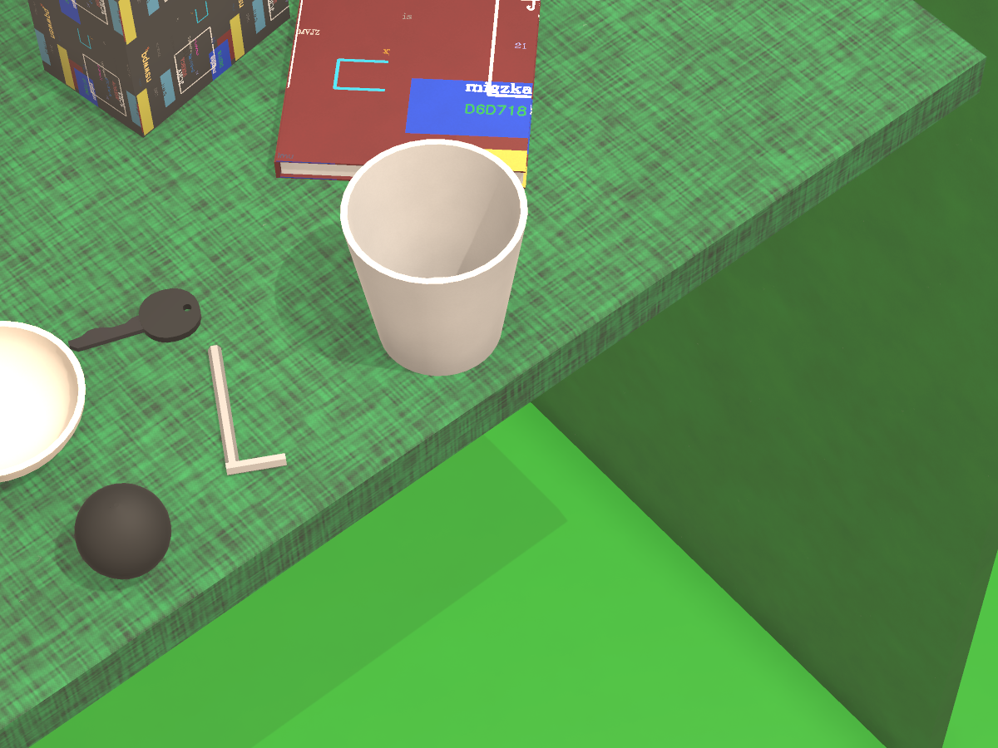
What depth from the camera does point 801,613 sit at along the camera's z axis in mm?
1970

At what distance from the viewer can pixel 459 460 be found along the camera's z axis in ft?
7.035

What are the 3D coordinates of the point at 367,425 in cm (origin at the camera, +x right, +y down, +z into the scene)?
(-5.7, 2.3, 108.9)

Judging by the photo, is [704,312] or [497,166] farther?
[704,312]

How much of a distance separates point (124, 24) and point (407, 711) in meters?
0.980

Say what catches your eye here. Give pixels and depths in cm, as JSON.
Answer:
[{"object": "ball", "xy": [122, 531], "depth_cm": 101.6}, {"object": "cup", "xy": [436, 236], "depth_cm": 111.4}]

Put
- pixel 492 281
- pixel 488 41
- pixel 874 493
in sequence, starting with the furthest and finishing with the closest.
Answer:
pixel 874 493
pixel 488 41
pixel 492 281

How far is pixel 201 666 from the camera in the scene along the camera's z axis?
2.030m

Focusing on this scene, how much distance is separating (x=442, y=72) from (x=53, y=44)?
18.5 cm

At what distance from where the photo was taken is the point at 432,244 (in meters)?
1.118

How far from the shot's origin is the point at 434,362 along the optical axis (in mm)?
1093

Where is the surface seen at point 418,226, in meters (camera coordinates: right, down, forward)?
(-0.036, -0.065, 1.108)

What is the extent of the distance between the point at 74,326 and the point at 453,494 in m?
1.019

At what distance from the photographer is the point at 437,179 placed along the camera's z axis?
3.576ft

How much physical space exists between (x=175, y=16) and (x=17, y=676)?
0.322 meters

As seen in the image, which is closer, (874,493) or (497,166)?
(497,166)

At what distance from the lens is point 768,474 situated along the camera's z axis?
6.176 ft

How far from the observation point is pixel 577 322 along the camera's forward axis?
1121mm
